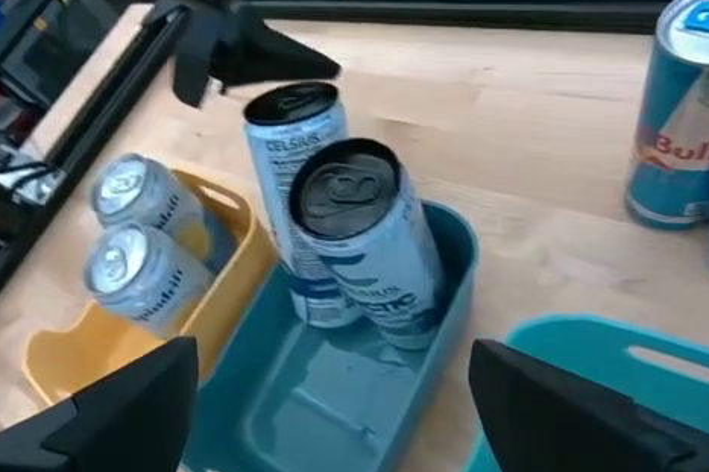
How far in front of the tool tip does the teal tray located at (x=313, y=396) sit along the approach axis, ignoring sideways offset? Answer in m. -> 0.201 metres
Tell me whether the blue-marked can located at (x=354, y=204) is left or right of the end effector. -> right
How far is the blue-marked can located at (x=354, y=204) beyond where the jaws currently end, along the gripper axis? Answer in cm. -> 11.8 centimetres
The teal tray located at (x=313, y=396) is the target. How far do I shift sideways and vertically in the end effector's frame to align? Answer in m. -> right 0.006 metres and down 0.153 metres
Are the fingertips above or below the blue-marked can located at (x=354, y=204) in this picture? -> below
